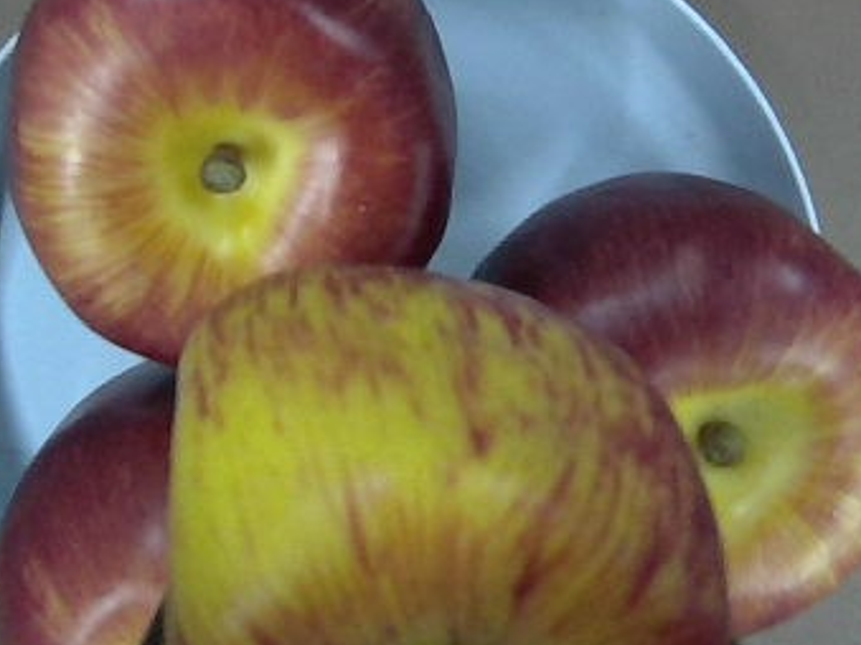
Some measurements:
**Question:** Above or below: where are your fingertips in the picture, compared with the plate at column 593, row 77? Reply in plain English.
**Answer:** In the picture, the fingertips are below the plate at column 593, row 77.

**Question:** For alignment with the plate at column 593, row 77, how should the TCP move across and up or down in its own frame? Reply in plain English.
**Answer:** Aligning the claw with the plate at column 593, row 77 in the tool frame takes 1.6in right and 2.7in up.

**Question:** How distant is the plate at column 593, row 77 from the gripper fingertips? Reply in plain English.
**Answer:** From the fingertips, the distance to the plate comes to 4.6in.

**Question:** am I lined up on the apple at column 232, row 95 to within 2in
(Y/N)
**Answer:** N

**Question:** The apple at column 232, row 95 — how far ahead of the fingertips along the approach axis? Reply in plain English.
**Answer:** The approach depth from the fingertips to the apple at column 232, row 95 is about 0.8in.

